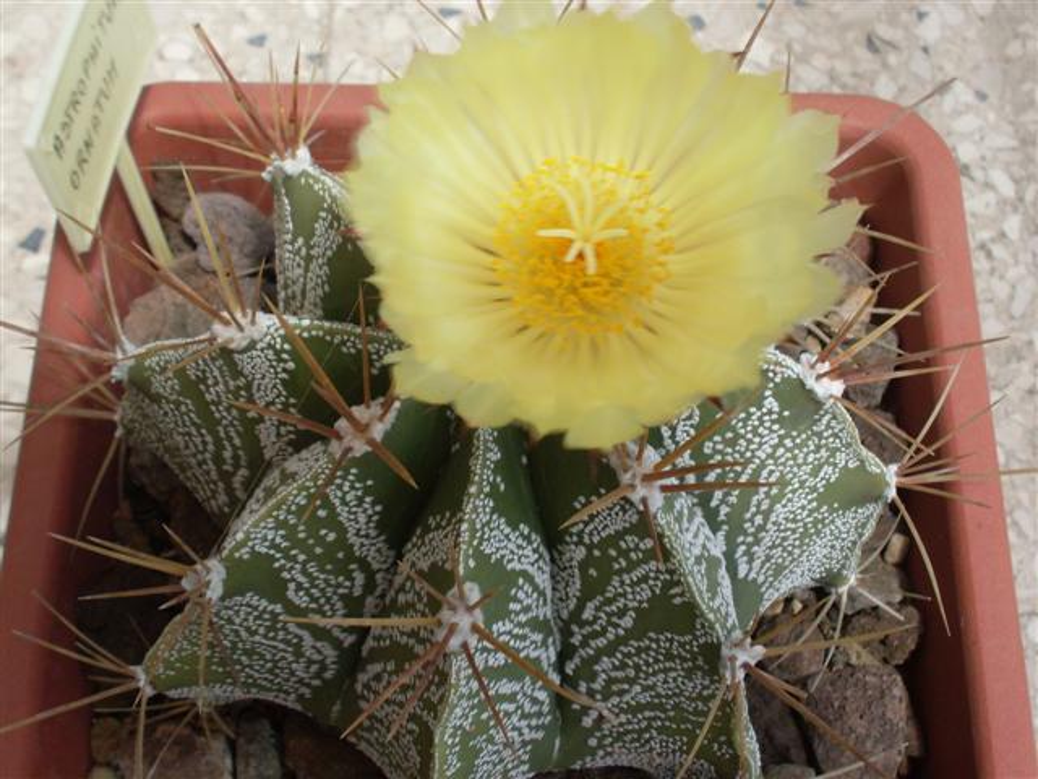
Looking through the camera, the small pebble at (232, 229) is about 31 centimeters away.
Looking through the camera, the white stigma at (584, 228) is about 19 centimeters away.
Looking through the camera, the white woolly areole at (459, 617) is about 21 centimeters away.
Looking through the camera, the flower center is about 19 centimeters away.
